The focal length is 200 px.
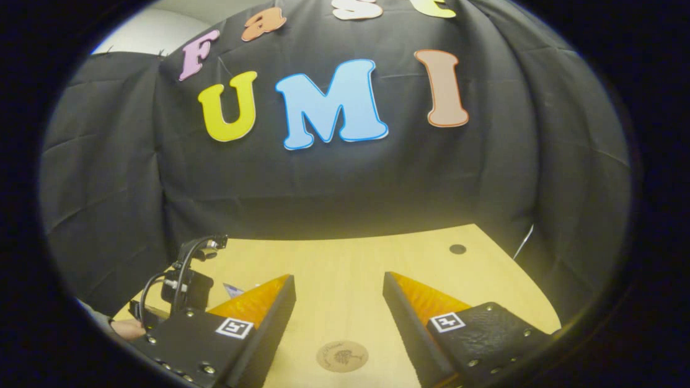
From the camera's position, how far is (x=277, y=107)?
0.64 m

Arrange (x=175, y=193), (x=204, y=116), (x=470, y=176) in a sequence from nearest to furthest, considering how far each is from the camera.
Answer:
(x=470, y=176) → (x=204, y=116) → (x=175, y=193)

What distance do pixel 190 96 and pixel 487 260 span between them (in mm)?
1421

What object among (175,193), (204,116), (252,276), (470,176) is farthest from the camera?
(175,193)

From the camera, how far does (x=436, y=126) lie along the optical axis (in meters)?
0.53

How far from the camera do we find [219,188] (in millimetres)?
776

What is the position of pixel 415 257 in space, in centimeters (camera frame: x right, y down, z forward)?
(20.4, 20.6, 51.9)

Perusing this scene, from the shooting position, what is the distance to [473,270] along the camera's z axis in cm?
39.7

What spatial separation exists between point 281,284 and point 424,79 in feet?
2.19

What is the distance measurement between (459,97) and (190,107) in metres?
1.15

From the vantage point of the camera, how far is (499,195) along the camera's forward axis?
20.62 inches

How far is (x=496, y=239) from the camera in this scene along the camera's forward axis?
56.5cm

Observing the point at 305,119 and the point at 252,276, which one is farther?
the point at 305,119

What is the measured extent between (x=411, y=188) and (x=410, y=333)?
58.7cm

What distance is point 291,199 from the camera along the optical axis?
735mm

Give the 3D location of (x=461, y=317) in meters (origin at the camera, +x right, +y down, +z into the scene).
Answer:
(0.057, 0.068, 0.065)

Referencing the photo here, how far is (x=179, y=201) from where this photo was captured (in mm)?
822

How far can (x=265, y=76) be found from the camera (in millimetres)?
610

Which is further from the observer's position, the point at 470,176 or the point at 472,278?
the point at 470,176

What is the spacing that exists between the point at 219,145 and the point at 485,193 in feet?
3.49

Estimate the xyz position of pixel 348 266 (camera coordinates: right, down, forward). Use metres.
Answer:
(0.012, 0.232, 0.531)

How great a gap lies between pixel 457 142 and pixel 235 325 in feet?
2.21

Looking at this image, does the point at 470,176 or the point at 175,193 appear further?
the point at 175,193
